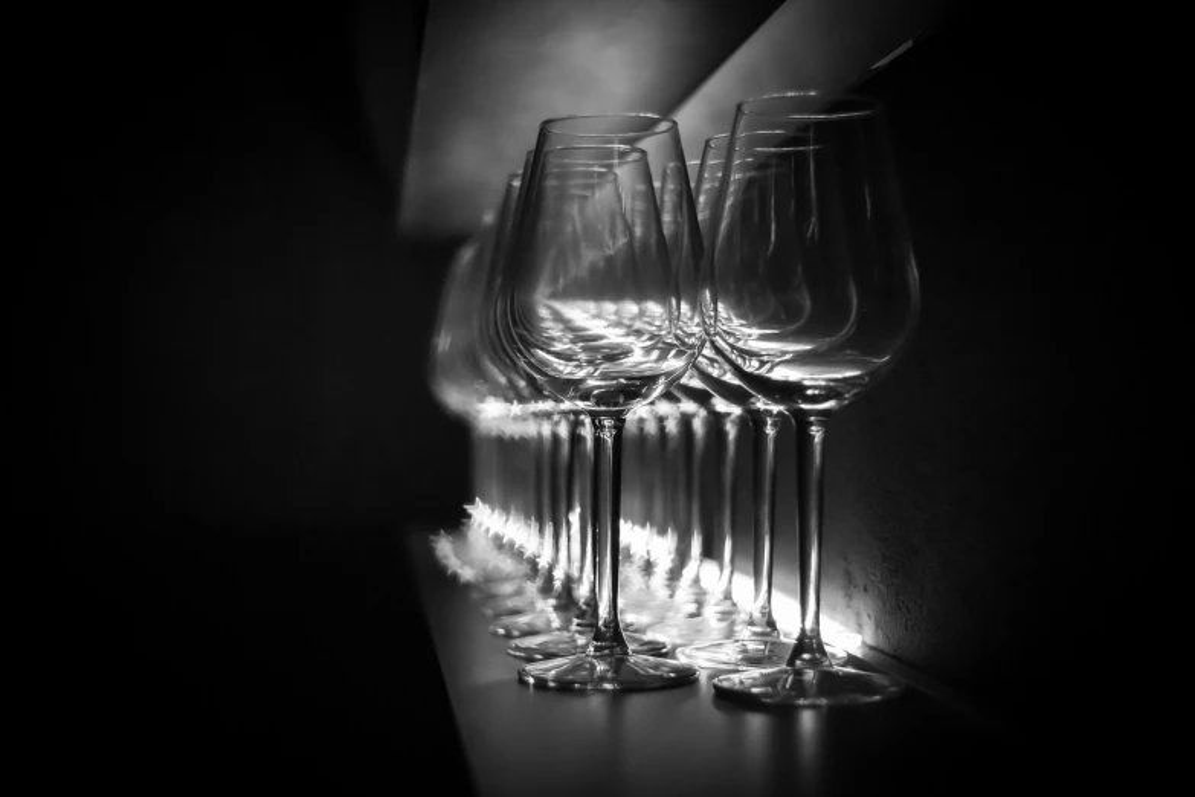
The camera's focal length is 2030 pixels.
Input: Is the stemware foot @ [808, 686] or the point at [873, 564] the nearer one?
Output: The nearer one is the stemware foot @ [808, 686].
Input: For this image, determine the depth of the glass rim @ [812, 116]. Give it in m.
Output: Close to 0.775 m.
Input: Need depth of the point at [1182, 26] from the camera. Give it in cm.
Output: 64.2 cm, roughly.
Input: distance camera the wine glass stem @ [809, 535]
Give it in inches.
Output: It's roughly 30.7 in from the lens.
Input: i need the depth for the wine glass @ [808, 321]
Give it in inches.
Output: The wine glass @ [808, 321] sits about 30.1 in away.
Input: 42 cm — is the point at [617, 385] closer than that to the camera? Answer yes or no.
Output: No
